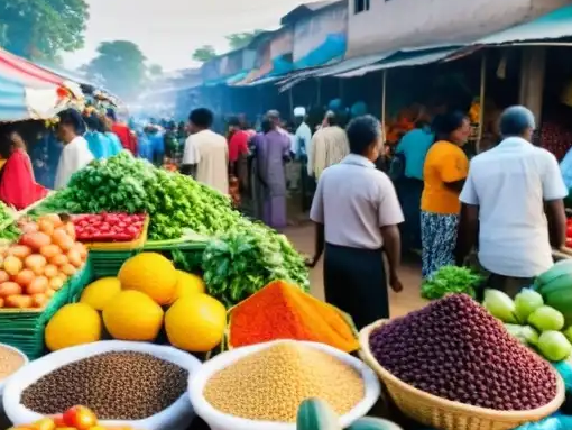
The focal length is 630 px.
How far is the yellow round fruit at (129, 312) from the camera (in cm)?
329.3
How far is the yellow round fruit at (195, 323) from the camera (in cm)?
322.5
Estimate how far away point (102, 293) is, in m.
3.682
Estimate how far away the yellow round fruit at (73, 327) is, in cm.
340.4
